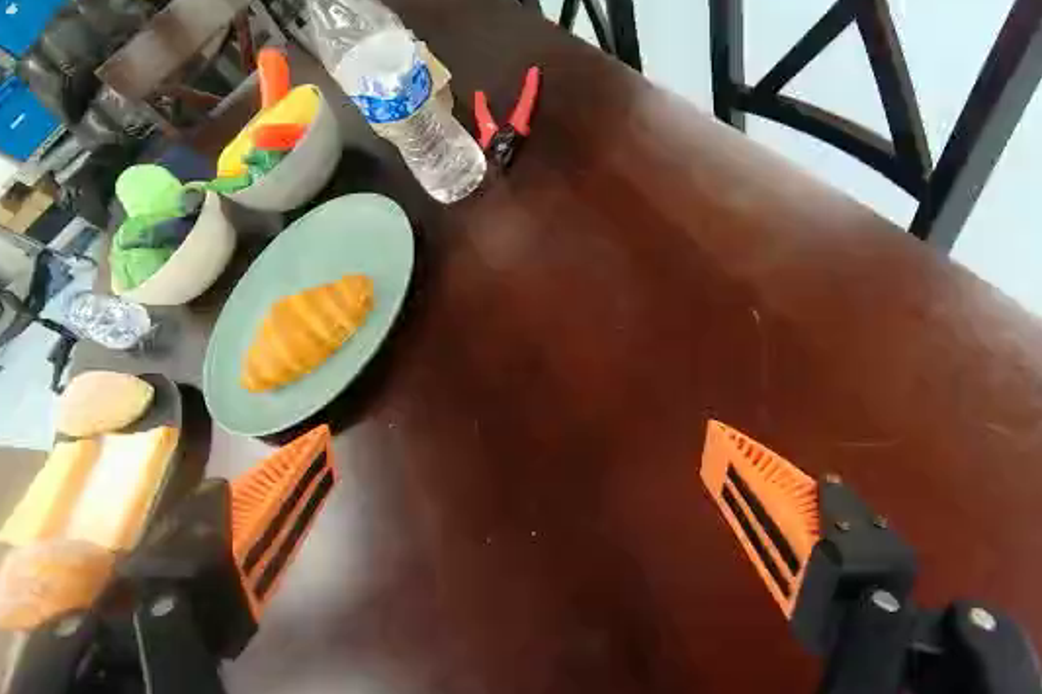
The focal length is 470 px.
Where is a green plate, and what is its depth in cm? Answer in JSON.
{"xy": [378, 235], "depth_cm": 43.5}
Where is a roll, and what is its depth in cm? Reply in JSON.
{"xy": [45, 583], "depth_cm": 35.2}
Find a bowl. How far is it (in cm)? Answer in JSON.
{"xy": [190, 272], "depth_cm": 52.1}
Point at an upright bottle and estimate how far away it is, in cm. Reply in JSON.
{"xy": [386, 86], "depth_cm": 33.2}
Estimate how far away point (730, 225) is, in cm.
29.0
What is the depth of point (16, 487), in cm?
70.5
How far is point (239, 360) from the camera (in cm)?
44.7
